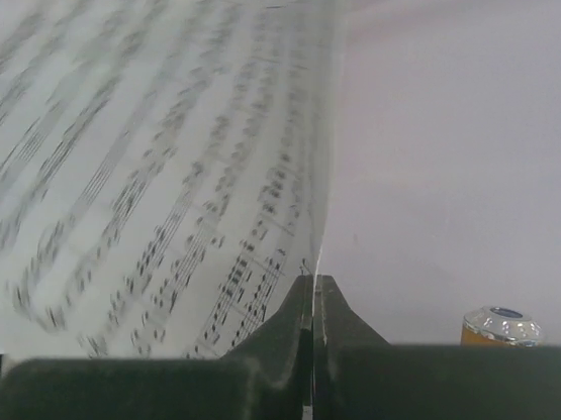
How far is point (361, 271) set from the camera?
14.58 inches

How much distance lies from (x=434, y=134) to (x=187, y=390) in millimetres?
365

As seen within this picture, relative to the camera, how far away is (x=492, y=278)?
11.71 inches

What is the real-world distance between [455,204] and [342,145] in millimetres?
133

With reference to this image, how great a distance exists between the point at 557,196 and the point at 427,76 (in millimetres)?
161

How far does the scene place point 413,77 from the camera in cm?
39.5

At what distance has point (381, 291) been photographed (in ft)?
1.16

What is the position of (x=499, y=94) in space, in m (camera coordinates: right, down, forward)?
(0.174, -0.092, 0.334)

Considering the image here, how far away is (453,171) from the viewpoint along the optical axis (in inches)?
13.38

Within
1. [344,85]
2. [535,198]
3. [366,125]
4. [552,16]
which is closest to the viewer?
[535,198]

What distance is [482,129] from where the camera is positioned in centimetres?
33.4

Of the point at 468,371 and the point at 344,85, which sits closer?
the point at 468,371

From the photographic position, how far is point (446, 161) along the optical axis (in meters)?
0.35

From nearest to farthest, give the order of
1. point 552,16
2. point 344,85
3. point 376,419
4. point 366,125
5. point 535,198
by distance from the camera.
point 376,419 < point 535,198 < point 552,16 < point 366,125 < point 344,85

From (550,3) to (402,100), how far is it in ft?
0.44

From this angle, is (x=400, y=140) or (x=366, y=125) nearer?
(x=400, y=140)

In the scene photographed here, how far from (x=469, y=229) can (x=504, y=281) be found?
4.6cm

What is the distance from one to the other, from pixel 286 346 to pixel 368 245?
0.986 feet

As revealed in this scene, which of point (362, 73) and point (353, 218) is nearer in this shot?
point (353, 218)

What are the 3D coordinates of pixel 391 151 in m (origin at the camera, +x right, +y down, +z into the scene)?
(0.099, -0.052, 0.385)

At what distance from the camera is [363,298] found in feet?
1.19

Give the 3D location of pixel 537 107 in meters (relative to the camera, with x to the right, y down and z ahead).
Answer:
(0.191, -0.076, 0.310)

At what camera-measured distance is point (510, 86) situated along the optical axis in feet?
1.08
